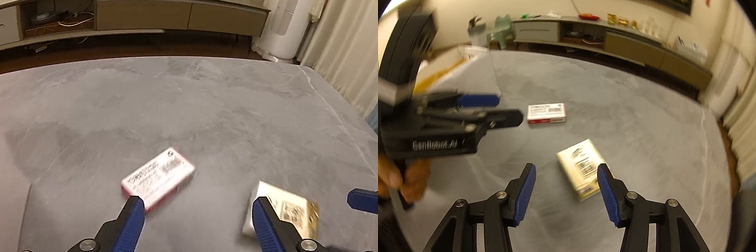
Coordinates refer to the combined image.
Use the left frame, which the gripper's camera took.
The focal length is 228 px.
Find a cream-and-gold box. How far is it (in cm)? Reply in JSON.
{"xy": [287, 213], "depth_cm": 20.1}
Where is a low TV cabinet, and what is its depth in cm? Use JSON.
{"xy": [110, 13], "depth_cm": 108.5}
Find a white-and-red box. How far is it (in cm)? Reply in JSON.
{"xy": [158, 182], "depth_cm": 21.2}
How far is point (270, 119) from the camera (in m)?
0.35
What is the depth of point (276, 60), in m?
1.68
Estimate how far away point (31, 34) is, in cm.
99.4
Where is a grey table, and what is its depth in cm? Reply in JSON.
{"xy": [198, 112], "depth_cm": 32.0}
